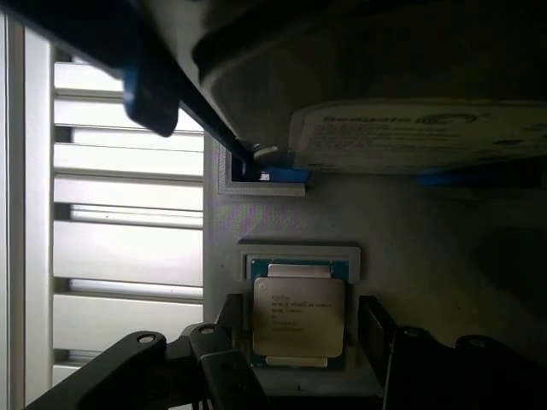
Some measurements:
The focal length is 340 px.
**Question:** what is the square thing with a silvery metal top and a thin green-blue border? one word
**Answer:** cpu

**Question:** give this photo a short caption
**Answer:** robot gripper above a computer processor

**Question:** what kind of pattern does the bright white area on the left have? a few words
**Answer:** horizontal slats with gaps

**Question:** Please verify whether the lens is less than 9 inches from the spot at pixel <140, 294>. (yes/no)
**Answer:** yes

